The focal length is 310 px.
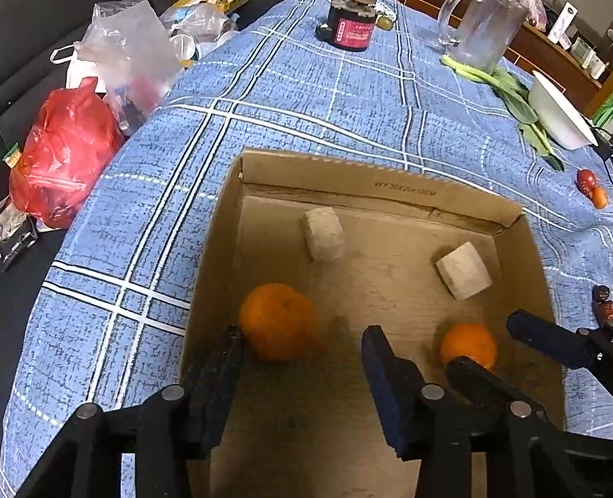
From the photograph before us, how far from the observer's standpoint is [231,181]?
5.98 inches

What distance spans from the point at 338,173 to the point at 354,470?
0.527ft

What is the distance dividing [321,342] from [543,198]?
290 millimetres

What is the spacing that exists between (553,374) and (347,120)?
0.238 meters

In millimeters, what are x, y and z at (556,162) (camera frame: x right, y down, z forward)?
(300, -105, 264)

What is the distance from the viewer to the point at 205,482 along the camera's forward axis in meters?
0.105

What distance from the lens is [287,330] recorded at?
0.406 feet

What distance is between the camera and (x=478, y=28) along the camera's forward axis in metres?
0.289

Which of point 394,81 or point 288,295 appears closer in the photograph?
point 288,295

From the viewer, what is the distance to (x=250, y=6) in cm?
79.3

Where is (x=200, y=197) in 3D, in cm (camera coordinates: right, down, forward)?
(-6.5, -3.2, 17.9)

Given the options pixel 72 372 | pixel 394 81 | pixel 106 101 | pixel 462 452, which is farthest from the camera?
pixel 106 101

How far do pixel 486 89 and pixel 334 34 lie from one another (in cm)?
22.3

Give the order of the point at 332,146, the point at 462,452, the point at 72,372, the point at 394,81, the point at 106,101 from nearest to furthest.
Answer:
the point at 462,452 < the point at 72,372 < the point at 332,146 < the point at 394,81 < the point at 106,101

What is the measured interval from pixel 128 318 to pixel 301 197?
123 millimetres

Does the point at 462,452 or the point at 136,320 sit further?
the point at 136,320

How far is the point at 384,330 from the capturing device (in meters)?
0.161

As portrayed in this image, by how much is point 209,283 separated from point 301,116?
150 mm

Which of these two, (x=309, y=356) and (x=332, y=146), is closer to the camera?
(x=309, y=356)

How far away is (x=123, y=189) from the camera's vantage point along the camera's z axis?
0.168 m

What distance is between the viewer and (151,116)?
0.665 feet

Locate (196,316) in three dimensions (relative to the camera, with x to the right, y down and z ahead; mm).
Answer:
(-45, 28, 118)

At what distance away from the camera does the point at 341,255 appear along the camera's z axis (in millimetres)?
166
